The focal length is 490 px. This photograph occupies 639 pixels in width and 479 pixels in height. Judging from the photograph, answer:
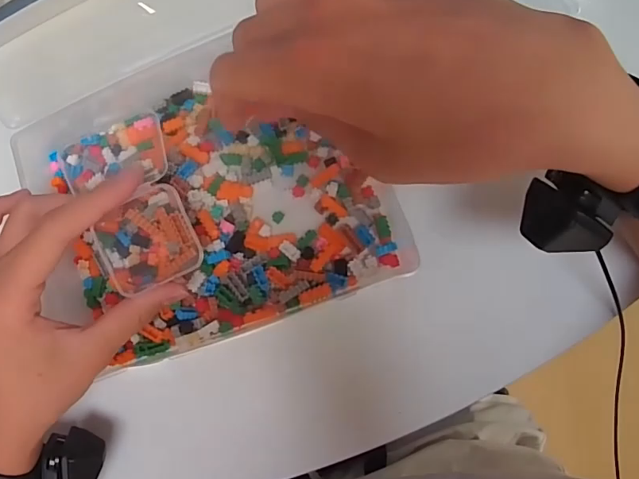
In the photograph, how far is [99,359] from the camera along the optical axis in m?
0.242

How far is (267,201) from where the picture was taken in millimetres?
327

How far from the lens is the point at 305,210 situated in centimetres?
32.7

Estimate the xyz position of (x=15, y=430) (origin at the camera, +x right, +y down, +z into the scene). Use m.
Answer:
(-0.169, 0.117, 0.228)

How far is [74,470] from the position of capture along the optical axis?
0.270 meters

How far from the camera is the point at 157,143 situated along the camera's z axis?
0.320m

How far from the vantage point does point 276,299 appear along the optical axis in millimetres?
313

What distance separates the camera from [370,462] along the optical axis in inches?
15.78

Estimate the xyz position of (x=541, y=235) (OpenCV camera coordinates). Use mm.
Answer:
(110, -1, 220)

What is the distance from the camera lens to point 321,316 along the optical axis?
0.314 m

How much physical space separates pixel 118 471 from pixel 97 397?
6.3 cm

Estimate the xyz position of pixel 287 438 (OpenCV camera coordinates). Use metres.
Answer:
(-0.016, 0.138, 0.320)

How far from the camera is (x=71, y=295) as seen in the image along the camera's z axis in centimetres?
30.2
